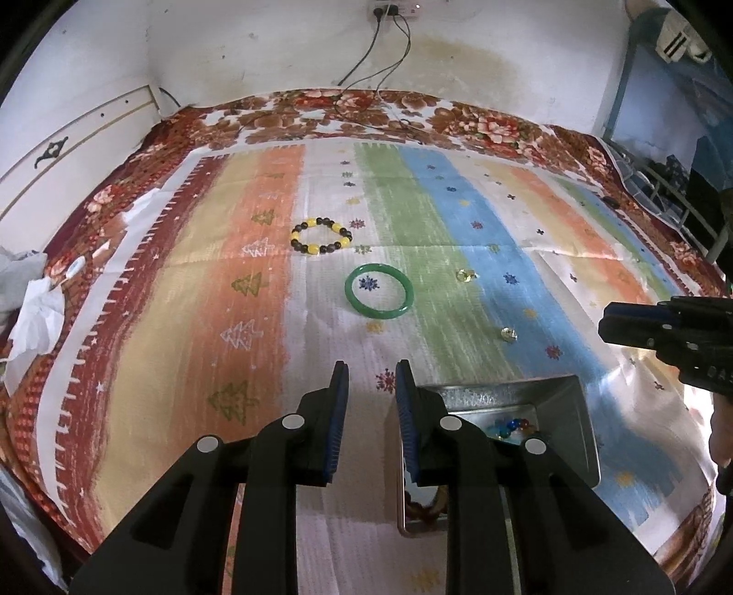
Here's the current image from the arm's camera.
From where the picture was taken, point x=566, y=444 is about 16 cm away.
In this photo, of point x=341, y=168 and point x=511, y=409, the one closer to the camera is point x=511, y=409.
The segment joining point x=543, y=334 and point x=511, y=409 has a length of 12 cm.
The camera depth at point x=324, y=457 is 7 cm.
In this image, the depth of point x=356, y=61 is roughly 77 cm.
Point x=248, y=258 is at a depth of 32 cm.
From the look of it, point x=543, y=334 is 28 cm from the camera.
Point x=248, y=258 lies at a distance from point x=356, y=61 of about 96 cm.
